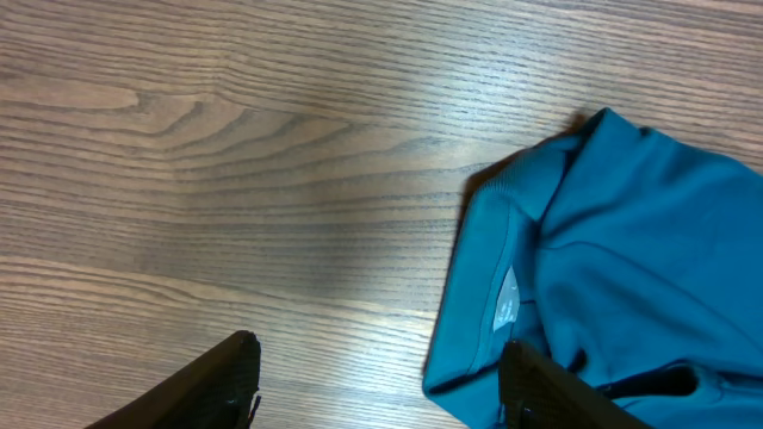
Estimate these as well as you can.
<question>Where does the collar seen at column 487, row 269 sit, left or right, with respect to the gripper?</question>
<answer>Right.</answer>
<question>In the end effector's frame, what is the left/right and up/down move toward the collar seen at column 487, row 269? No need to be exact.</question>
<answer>7 cm right; 7 cm down.</answer>
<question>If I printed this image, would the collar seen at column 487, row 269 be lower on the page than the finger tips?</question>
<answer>No.</answer>
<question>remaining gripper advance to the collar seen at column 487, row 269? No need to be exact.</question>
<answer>About 14 cm.</answer>
